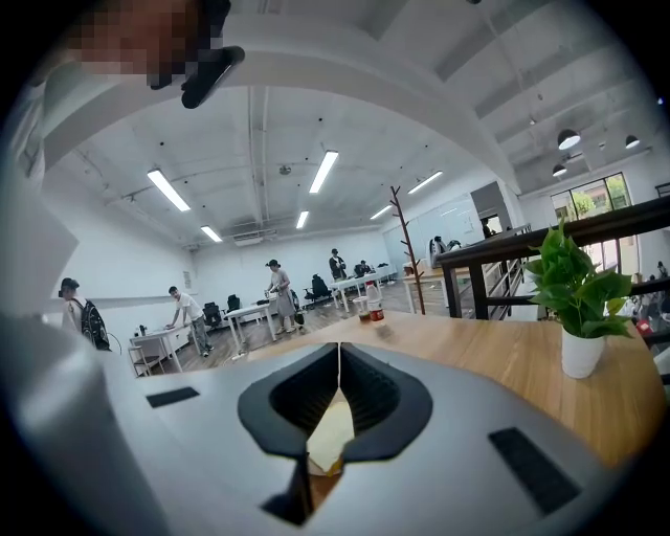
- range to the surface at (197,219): 353.6 centimeters
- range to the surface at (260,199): 407.3 centimeters
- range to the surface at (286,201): 473.5 centimeters
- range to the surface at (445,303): 247.3 centimeters
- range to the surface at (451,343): 41.1 centimeters
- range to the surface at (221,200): 332.6 centimeters
